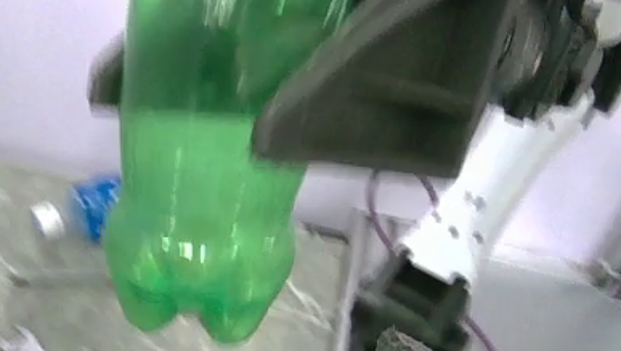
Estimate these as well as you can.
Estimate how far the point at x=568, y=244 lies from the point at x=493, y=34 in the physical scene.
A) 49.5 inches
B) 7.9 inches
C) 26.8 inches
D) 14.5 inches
C) 26.8 inches
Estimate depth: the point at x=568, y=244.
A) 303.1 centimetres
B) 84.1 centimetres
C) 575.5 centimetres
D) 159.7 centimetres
B) 84.1 centimetres
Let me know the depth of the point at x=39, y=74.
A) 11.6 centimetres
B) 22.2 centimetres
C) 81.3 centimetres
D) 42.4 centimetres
C) 81.3 centimetres
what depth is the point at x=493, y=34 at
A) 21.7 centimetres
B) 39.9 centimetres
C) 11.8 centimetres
A) 21.7 centimetres
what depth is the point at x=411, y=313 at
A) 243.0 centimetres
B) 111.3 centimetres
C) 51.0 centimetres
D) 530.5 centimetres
C) 51.0 centimetres
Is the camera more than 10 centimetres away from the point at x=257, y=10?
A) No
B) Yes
B) Yes
